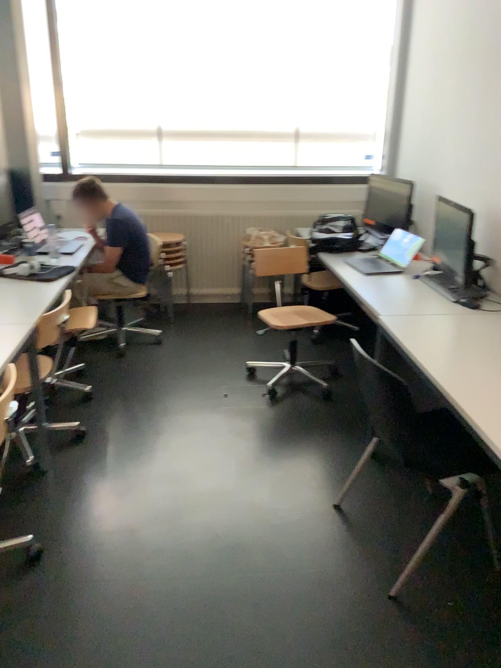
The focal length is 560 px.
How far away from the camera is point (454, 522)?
2254 millimetres

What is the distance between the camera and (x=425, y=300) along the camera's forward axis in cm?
281

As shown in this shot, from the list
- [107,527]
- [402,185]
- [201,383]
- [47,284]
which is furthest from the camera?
[402,185]

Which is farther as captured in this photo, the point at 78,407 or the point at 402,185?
the point at 402,185

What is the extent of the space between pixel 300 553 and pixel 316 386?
1.42 meters

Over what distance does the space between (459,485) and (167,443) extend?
148 centimetres

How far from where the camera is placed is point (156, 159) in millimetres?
4898

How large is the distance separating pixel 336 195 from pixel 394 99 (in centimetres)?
88

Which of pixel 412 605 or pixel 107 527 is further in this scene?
pixel 107 527

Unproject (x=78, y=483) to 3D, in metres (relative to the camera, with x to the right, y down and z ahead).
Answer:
(-0.78, 0.71, 2.54)

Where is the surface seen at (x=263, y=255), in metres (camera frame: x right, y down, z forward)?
(0.09, -0.46, 3.60)

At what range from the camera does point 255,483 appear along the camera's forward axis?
2566mm

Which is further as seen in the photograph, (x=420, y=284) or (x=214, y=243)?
(x=214, y=243)

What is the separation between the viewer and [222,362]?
12.5 feet

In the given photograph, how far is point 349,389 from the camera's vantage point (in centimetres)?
347

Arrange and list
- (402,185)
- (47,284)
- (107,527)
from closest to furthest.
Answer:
(107,527) < (47,284) < (402,185)

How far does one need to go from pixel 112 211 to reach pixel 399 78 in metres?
2.47

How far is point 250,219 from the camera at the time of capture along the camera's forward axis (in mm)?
4785

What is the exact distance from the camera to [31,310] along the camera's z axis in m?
2.48

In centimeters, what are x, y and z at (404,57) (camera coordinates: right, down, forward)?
(118, -205, 423)

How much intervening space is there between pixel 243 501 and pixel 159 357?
165 centimetres

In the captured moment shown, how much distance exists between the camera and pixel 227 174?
472 cm

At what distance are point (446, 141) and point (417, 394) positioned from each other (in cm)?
166
